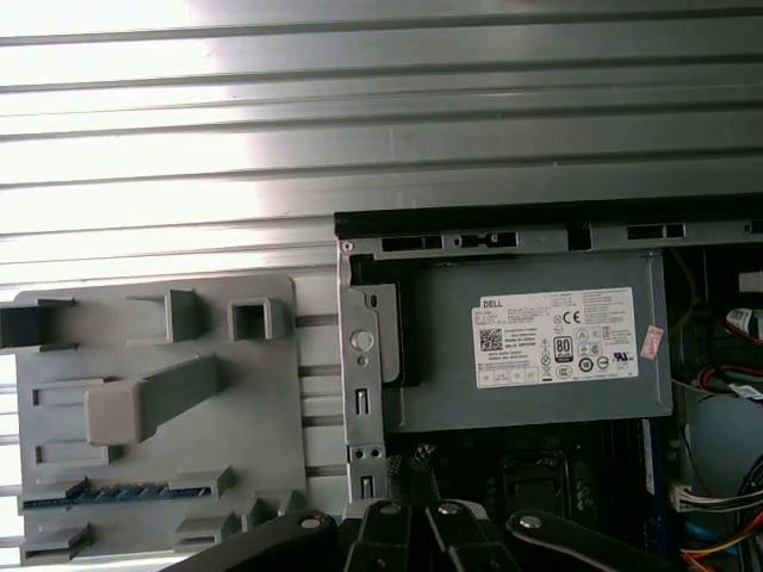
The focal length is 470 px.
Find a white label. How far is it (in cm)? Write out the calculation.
Position in the image: (552, 336)
Edge pixels: (473, 343), (635, 331)
Span in the image = √((635 − 473)² + (343 − 331)²) = 162 px
Physical span ≈ 7.7 cm
Depth = focal length × physical span / span in the image = 470 × 7.7 / 162 = 22.3 cm
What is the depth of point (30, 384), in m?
0.363
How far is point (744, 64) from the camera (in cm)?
38.8
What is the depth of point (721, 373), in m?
0.316
